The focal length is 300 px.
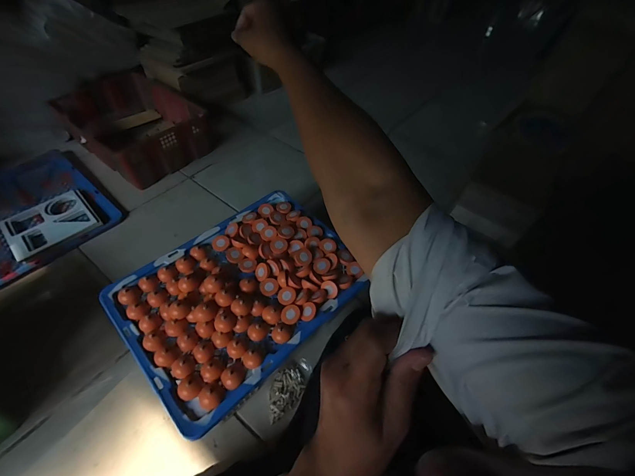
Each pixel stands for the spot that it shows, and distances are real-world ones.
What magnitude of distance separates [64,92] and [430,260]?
4.956 ft

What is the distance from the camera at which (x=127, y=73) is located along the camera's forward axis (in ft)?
4.095

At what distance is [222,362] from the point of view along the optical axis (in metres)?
0.558

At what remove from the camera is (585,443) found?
0.139 m

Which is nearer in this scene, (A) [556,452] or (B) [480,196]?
(A) [556,452]

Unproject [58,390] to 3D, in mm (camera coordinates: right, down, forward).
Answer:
(-570, 335, 660)

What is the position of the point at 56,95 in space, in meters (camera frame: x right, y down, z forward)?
(-0.982, -0.538, 1.129)

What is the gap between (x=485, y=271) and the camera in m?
0.185

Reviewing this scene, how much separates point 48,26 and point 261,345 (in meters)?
1.344

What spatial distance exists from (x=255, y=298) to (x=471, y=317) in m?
0.519

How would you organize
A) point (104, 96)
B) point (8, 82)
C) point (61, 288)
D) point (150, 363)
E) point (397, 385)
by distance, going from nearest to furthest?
point (397, 385)
point (150, 363)
point (61, 288)
point (8, 82)
point (104, 96)

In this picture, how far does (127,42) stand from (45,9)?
249mm

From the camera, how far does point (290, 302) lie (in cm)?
62.7

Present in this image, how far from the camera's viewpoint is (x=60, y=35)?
107.2 centimetres

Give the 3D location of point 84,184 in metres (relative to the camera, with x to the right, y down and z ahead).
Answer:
(-0.798, -0.184, 1.027)

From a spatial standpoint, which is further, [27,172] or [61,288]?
[27,172]

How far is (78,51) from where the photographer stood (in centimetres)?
111.5

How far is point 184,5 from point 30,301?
125.2 cm

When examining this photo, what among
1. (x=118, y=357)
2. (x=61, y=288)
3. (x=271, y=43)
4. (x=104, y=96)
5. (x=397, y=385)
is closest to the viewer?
(x=397, y=385)

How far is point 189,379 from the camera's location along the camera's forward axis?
506 millimetres

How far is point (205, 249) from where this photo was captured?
71.0cm

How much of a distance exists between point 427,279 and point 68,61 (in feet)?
4.997

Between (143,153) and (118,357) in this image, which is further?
(143,153)
